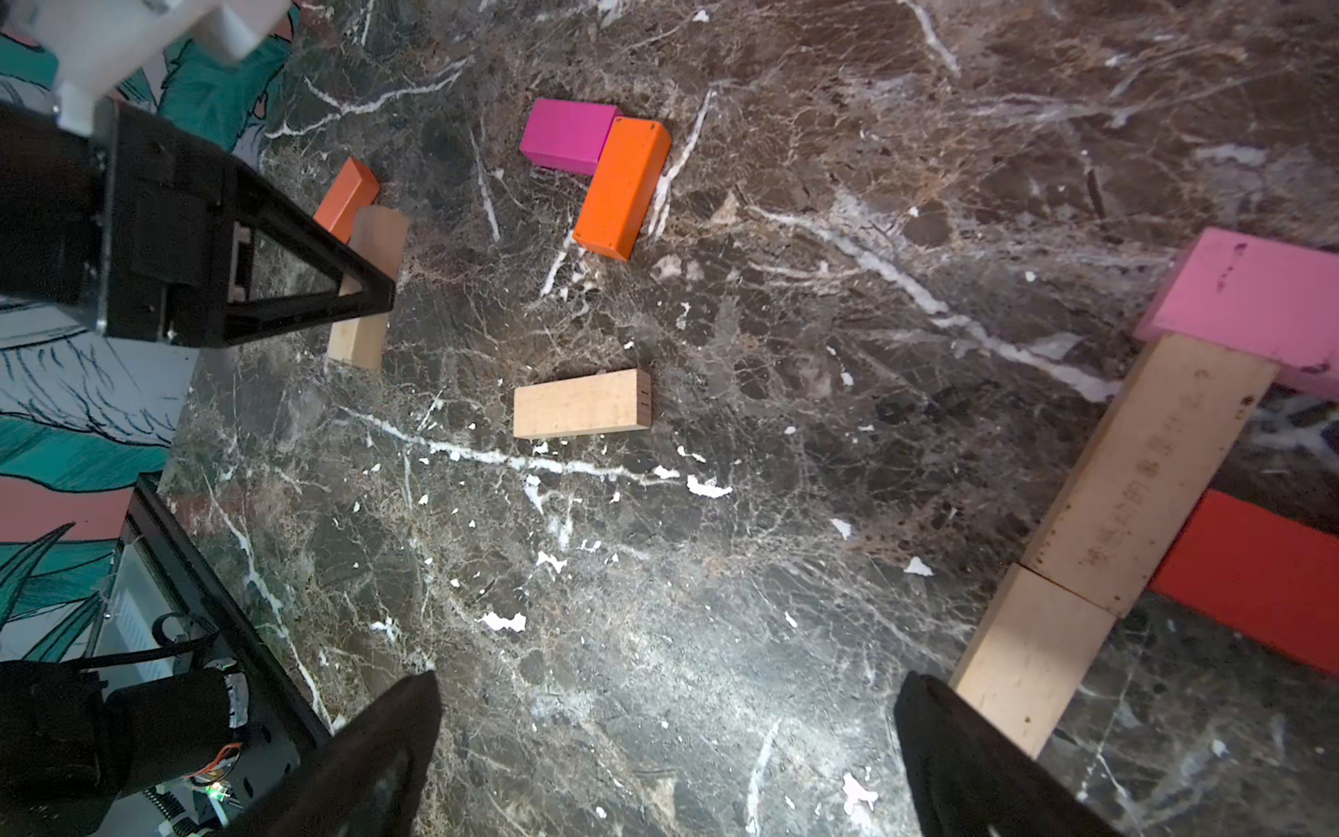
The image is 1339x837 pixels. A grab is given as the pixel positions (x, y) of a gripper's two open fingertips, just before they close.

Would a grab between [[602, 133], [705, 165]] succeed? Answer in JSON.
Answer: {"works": false, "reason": "finger_hits_object"}

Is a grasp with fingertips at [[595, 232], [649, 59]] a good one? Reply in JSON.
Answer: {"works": false, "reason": "finger_hits_object"}

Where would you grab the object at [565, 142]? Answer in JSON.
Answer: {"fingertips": [[581, 196], [615, 98]]}

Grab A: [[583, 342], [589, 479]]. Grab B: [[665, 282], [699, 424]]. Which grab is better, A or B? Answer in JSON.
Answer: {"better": "A", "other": "misses"}

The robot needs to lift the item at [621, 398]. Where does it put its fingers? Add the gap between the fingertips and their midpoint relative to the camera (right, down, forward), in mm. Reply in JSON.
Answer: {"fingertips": [[585, 458], [586, 362]], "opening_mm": 47, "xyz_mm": [-39, -10, 240]}

